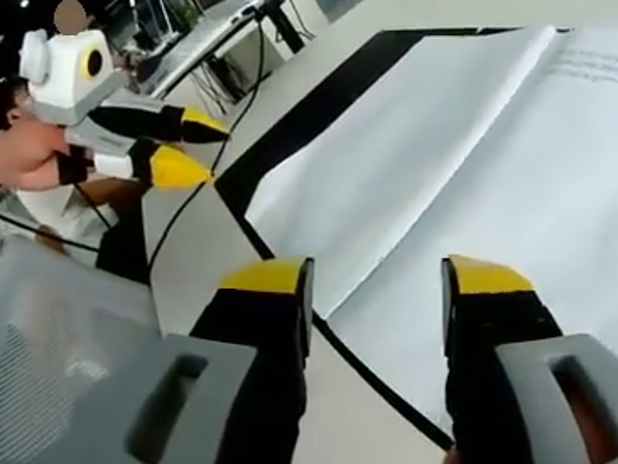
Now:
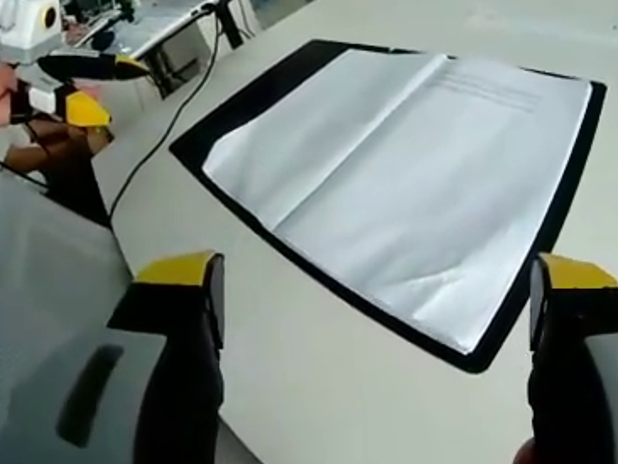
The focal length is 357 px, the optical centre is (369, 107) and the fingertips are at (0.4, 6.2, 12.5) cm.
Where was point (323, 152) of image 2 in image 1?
[411, 181]
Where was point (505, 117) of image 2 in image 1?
out of view
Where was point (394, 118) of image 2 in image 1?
[504, 124]
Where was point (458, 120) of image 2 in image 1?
[598, 120]
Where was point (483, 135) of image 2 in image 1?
out of view
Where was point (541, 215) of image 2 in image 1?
out of view
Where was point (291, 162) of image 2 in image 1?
[365, 198]
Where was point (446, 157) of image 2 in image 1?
[595, 184]
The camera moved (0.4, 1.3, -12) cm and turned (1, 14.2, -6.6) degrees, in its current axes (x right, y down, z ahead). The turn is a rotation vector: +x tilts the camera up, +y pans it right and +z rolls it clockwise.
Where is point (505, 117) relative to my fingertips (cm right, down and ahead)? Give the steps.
Match in image 1: out of view, so can't triangulate
Depth ≈ 32.8 cm
Right of the camera ≈ 13.1 cm
Down from the camera ≈ 0.9 cm
Offset = (right, down, depth) - fingertips = (13.1, 0.9, 32.8) - (0.4, 6.2, 12.5) = (12.7, -5.3, 20.3) cm
Is that point where the fingertips would close? no
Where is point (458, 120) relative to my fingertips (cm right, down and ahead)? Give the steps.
Match in image 1: (598, 120)
Lens distortion: too large to triangulate
Depth ≈ 33.9 cm
Right of the camera ≈ 8.6 cm
Down from the camera ≈ 1.3 cm
Offset = (right, down, depth) - fingertips = (8.6, 1.3, 33.9) - (0.4, 6.2, 12.5) = (8.2, -4.9, 21.4) cm
Is that point where the fingertips would close? no
